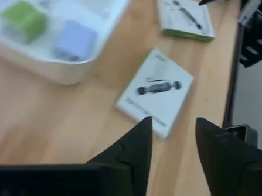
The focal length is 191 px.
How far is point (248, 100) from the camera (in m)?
1.54
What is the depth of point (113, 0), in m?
0.25
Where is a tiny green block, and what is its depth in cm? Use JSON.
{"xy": [23, 19], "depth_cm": 20.9}
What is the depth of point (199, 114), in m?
0.32
